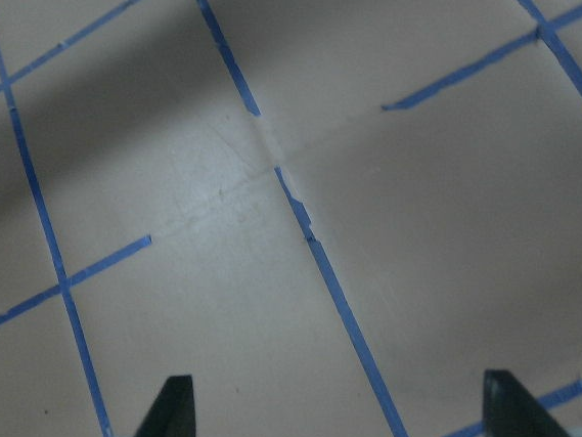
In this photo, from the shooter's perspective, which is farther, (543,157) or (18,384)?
(18,384)

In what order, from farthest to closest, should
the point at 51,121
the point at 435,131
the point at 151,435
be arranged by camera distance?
the point at 51,121, the point at 435,131, the point at 151,435

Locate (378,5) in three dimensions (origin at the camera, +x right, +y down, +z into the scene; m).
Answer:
(0.077, -0.186, 0.407)

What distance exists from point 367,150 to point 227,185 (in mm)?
129

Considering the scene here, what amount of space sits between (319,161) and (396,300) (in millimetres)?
132

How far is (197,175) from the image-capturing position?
0.44 metres

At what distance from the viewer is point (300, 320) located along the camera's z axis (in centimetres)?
38.9

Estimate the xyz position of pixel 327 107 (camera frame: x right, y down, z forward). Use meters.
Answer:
(0.032, -0.096, 0.408)

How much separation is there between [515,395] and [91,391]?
1.341 ft

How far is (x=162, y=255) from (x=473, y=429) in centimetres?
29.2

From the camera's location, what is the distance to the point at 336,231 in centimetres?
39.0

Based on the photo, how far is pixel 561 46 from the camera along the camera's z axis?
1.175 feet

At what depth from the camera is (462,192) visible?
36.5 centimetres

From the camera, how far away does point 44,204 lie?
0.48 meters

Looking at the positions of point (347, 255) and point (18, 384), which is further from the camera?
point (18, 384)

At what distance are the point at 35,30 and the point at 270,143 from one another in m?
0.32

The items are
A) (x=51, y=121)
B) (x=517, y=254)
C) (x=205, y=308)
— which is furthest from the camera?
(x=51, y=121)

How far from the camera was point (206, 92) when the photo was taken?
447mm

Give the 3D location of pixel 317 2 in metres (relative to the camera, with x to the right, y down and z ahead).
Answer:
(0.024, -0.197, 0.426)

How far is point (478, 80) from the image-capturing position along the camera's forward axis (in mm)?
373

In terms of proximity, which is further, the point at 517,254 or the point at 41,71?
the point at 41,71

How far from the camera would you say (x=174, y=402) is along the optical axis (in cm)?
12.9

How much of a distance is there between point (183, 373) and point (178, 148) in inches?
7.96
